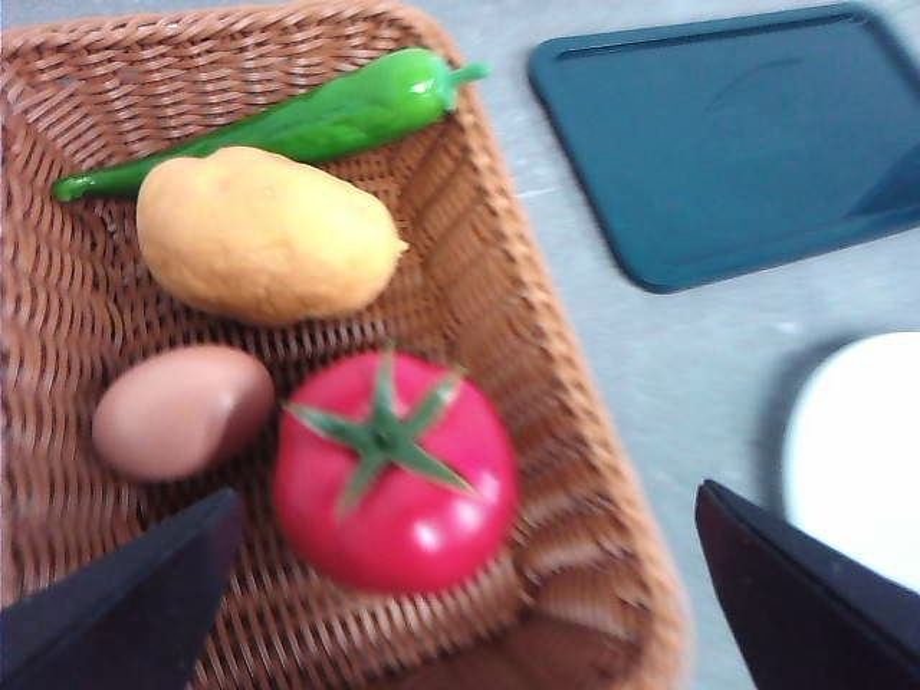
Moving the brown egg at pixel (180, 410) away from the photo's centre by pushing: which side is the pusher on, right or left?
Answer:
Right.
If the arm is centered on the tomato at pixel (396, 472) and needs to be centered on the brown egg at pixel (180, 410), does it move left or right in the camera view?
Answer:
Left.
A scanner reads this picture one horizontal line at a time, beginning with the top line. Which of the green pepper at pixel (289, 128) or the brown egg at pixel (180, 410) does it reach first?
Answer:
The green pepper.
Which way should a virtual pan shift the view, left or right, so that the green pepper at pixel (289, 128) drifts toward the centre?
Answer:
Left.
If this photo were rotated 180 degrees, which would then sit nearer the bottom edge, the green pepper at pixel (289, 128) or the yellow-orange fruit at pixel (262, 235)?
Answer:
The green pepper.
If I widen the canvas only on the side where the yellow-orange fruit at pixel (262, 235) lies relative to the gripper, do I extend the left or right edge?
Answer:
Left.
